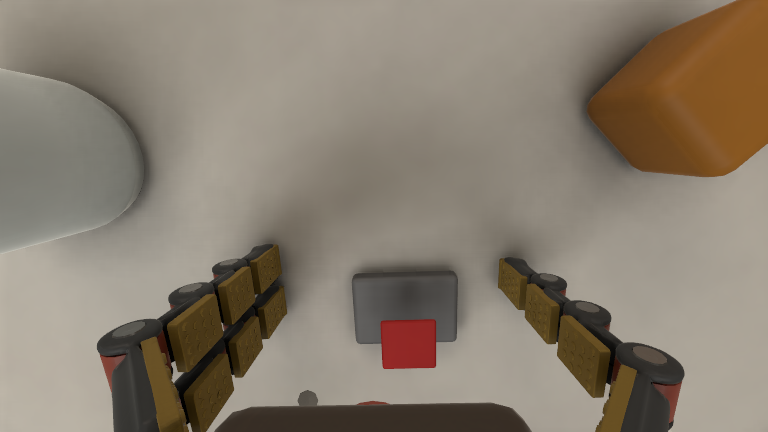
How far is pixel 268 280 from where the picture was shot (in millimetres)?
150

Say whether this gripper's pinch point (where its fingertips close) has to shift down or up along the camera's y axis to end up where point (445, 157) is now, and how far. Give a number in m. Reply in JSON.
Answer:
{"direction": "up", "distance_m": 0.067}

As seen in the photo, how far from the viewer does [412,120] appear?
0.485 feet

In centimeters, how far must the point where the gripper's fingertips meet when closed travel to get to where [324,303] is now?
4.4

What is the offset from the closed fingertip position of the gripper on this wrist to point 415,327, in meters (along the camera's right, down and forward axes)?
(0.011, 0.016, -0.033)

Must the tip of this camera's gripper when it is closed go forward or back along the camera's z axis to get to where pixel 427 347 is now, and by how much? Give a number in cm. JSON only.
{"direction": "back", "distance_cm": 3.0}

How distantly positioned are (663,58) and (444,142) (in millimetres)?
90

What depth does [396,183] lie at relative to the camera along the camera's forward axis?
156 millimetres

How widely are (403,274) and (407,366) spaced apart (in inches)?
1.82

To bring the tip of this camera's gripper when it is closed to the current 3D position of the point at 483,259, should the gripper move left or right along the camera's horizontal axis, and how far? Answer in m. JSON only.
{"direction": "right", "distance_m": 0.054}

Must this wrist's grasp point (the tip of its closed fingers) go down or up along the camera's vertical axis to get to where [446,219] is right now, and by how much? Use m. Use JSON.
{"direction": "up", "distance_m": 0.034}

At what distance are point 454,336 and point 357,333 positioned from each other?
0.185 ft

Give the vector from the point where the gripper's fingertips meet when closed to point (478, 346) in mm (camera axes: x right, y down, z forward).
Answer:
(56, 46, 13)

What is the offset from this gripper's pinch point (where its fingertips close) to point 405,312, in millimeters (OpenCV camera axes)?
(9, 19, -3)

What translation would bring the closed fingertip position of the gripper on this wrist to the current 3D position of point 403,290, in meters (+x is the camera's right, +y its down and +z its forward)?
(0.008, 0.006, -0.006)

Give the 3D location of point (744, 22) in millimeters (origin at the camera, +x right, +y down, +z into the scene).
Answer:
(122, -66, 97)

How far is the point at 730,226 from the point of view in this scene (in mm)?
158

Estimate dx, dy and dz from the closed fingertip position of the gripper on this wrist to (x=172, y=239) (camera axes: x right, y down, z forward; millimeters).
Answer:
(-126, -22, 0)

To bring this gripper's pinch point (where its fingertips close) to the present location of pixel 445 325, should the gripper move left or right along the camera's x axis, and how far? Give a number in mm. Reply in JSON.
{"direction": "right", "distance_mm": 32}

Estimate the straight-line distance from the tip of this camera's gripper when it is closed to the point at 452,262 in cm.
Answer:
3.8
